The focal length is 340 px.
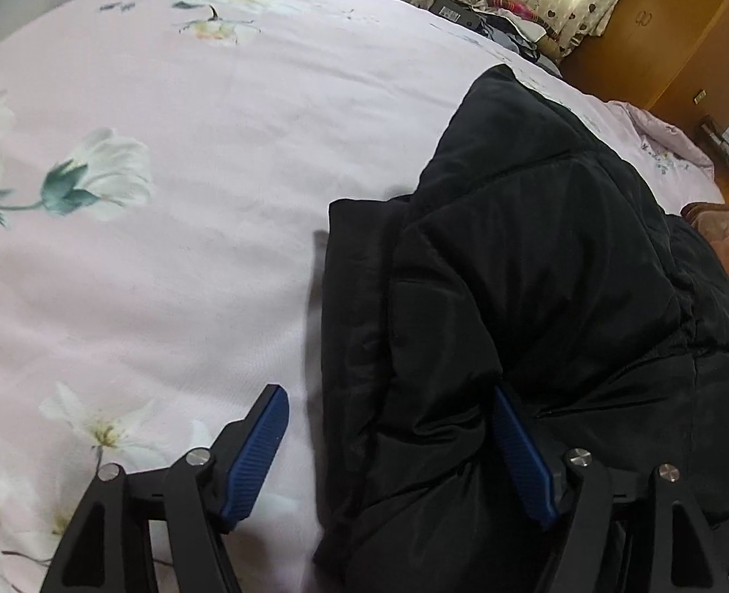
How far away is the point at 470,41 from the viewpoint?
1.824ft

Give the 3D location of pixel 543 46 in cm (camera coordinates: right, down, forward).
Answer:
(82.4, -118.9, 109.5)

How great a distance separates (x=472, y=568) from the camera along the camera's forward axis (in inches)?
2.70

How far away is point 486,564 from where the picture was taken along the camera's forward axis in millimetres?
69

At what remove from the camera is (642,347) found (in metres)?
0.095

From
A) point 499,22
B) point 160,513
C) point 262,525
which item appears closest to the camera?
point 160,513

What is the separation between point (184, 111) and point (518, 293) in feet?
0.621

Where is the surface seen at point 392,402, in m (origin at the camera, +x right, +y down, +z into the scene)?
(0.008, 0.031, 0.097)

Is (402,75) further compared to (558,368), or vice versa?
(402,75)

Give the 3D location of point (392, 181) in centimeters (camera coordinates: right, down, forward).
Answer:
(1.6, -6.7, 18.7)

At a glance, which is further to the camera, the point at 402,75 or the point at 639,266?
the point at 402,75

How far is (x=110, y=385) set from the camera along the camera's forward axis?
8.4cm

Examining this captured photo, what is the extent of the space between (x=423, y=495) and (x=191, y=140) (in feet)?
0.595

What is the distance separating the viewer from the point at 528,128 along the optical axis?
107mm

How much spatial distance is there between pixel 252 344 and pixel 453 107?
293 mm

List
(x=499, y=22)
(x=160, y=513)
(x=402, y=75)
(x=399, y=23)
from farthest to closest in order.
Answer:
(x=499, y=22) > (x=399, y=23) > (x=402, y=75) > (x=160, y=513)

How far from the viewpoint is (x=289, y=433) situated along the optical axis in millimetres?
100

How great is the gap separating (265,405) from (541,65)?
1.719m

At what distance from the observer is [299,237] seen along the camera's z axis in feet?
0.458

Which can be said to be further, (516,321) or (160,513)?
(516,321)

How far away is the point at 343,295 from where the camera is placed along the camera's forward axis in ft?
0.394

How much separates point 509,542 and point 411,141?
0.770 ft

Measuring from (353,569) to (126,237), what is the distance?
140 mm
